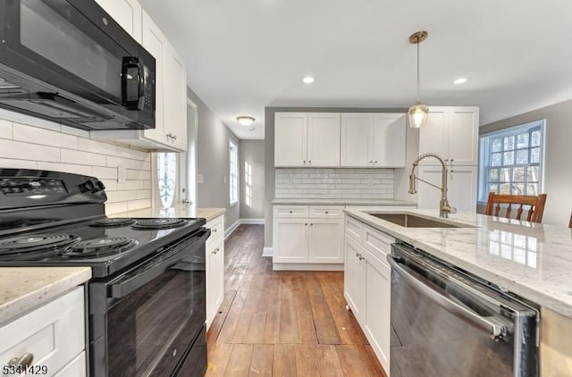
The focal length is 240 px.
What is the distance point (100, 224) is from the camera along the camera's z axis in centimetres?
118

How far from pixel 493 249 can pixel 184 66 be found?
7.14 ft

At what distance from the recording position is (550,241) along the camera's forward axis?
939 millimetres

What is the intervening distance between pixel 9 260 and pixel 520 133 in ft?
20.1

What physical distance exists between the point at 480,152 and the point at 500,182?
0.76m

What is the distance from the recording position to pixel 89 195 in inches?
50.6

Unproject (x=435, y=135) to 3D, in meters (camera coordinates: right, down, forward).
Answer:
(1.97, -0.70, 3.18)

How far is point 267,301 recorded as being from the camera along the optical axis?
7.63 feet

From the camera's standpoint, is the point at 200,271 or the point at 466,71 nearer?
the point at 200,271

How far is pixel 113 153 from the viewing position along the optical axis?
1562 millimetres

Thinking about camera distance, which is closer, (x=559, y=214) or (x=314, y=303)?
(x=314, y=303)

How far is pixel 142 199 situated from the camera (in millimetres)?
1854

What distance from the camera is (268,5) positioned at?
1.61 metres

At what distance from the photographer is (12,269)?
1.91ft

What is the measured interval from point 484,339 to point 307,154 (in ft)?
9.76

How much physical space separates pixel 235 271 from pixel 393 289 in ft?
7.62

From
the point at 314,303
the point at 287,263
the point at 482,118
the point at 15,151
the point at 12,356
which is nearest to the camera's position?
the point at 12,356

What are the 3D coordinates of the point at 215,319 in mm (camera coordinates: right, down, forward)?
(-585, 1091, 2010)

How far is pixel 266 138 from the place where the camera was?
12.3ft

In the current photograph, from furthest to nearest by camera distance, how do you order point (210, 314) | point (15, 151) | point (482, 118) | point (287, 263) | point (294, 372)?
point (482, 118), point (287, 263), point (210, 314), point (294, 372), point (15, 151)

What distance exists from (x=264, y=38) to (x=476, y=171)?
314cm

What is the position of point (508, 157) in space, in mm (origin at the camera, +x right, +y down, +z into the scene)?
(4120, -572, 4473)
